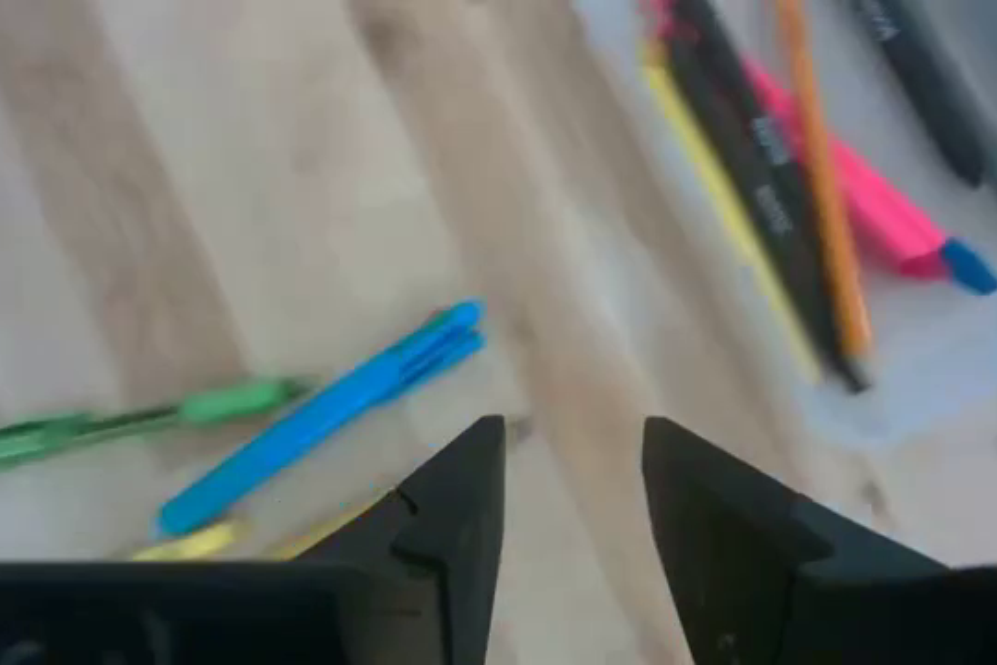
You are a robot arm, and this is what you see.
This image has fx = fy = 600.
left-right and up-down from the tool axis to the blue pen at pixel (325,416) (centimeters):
7.8 left and 4.5 down
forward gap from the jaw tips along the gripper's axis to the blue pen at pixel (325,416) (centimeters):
9.1
